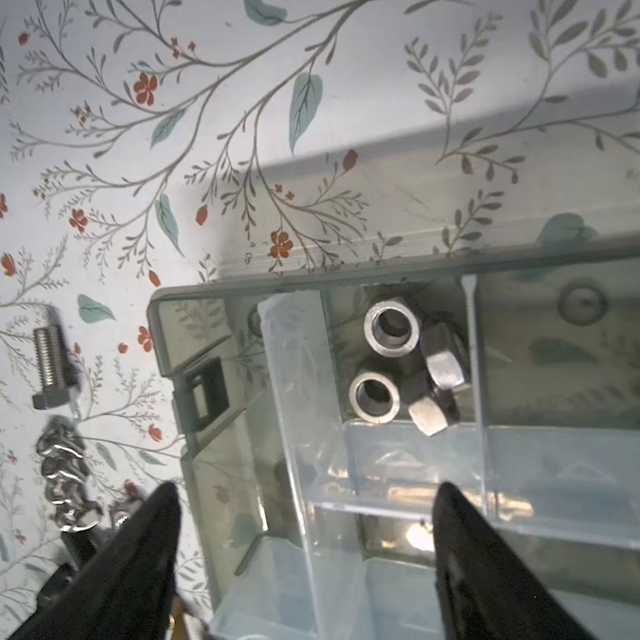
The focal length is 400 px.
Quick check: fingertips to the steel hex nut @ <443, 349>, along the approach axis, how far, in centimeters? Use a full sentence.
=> The approach depth from the fingertips to the steel hex nut @ <443, 349> is about 6.1 cm.
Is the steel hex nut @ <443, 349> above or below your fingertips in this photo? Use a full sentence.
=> In the photo, the steel hex nut @ <443, 349> is above the fingertips.
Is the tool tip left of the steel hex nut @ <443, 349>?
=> Yep
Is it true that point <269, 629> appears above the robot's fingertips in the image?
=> Nope.
